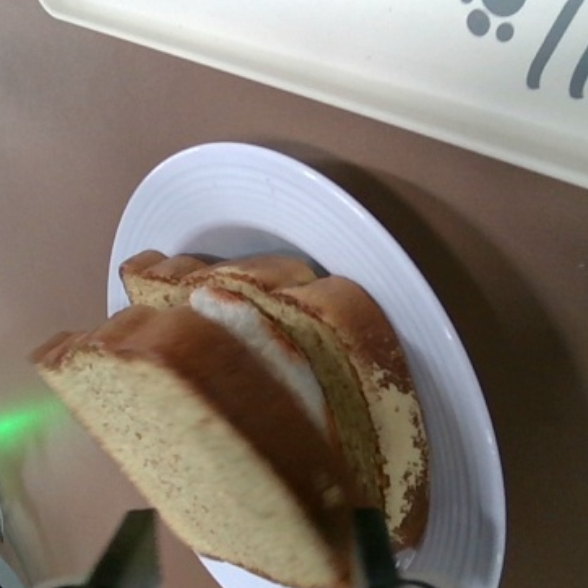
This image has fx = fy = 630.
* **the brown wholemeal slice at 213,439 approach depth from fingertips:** 0.02 m
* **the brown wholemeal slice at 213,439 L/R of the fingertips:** Left
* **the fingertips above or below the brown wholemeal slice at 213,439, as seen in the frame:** Below
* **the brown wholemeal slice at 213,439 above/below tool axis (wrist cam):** Up: 0.02 m
